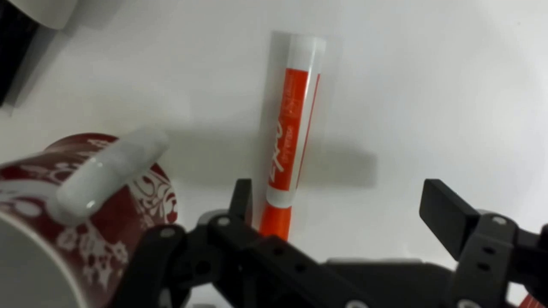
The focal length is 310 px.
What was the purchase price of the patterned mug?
The photograph cannot reveal its price
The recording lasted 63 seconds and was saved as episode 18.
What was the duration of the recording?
The recording lasted 63 seconds.
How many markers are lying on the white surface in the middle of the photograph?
One marker
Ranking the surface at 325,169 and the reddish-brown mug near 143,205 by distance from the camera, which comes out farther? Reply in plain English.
Of the surface at 325,169 and the reddish-brown mug near 143,205, the one with the larger depth is the surface at 325,169.
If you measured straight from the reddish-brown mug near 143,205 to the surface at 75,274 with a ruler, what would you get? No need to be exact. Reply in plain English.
In the real scene, the reddish-brown mug near 143,205 and the surface at 75,274 are separated by 56 mm, point to point.
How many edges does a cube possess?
A cube possesses twelve edges.
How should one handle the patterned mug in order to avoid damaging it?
Grip it gently and avoid knocking it
